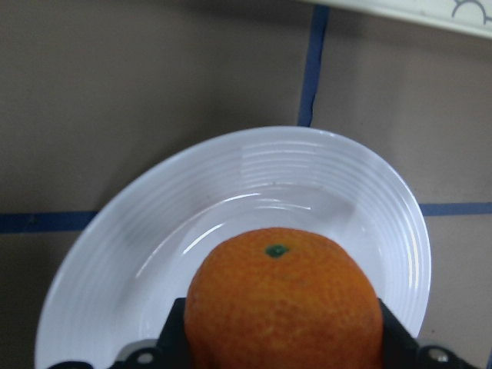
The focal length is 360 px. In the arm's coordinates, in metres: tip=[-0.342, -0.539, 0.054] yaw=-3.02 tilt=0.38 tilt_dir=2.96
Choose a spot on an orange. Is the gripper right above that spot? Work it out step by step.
Orange: pixel (279, 299)
Spot straight below the gripper: (231, 259)
Offset right in the image ≈ -0.017 m (measured parallel to the ground, though from here the point appears right of the landing spot)
Offset up in the image ≈ 0.032 m (measured parallel to the ground, though from here the point appears below the landing spot)
Image right, in the arm's axes = (cos(yaw), sin(yaw)) = (cos(-3.02), sin(-3.02)) = (-0.993, -0.121)
Image up, in the arm's axes = (-sin(yaw), cos(yaw)) = (0.121, -0.993)
Move = offset right × image right + offset up × image up = -0.017 × (-0.993, -0.121) + 0.032 × (0.121, -0.993) = (0.021, -0.030) m
Target = tip + move = (-0.342, -0.539) + (0.021, -0.030) = (-0.321, -0.569) m
Distance to move = √(0.021² + (-0.030)²) = 0.037 m
Lined up (within 0.02 m)? 0.037 ≥ 0.02, so no
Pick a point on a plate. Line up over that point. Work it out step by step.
Plate: pixel (311, 180)
Spot straight below the gripper: (231, 259)
Offset right in the image ≈ 0.036 m
Offset up in the image ≈ 0.051 m
Image right, in the arm's axes = (cos(yaw), sin(yaw)) = (cos(-3.02), sin(-3.02)) = (-0.993, -0.121)
Image up, in the arm's axes = (-sin(yaw), cos(yaw)) = (0.121, -0.993)
Move = offset right × image right + offset up × image up = 0.036 × (-0.993, -0.121) + 0.051 × (0.121, -0.993) = (-0.030, -0.055) m
Target = tip + move = (-0.342, -0.539) + (-0.030, -0.055) = (-0.372, -0.594) m
Distance to move = √((-0.030)² + (-0.055)²) = 0.063 m
Lined up before moving (within 0.02 m)? 0.063 ≥ 0.02, so no
